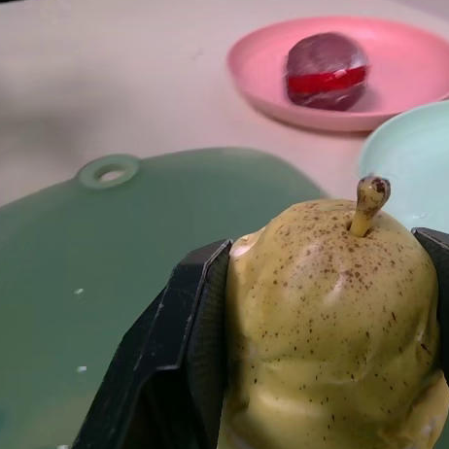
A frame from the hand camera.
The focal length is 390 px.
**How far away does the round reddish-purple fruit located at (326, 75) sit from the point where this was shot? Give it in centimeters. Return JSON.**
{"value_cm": 26.2}

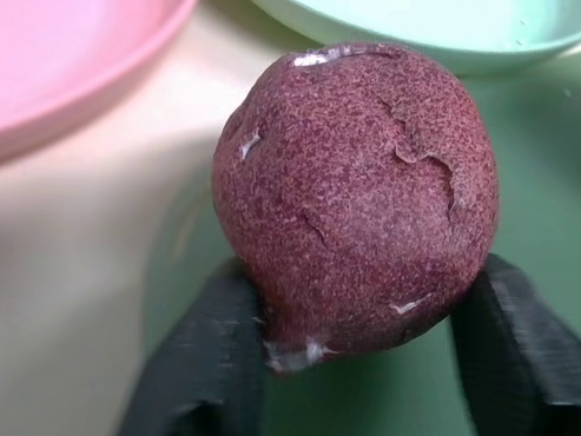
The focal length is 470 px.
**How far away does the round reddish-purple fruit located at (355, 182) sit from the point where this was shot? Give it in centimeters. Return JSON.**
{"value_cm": 7.0}

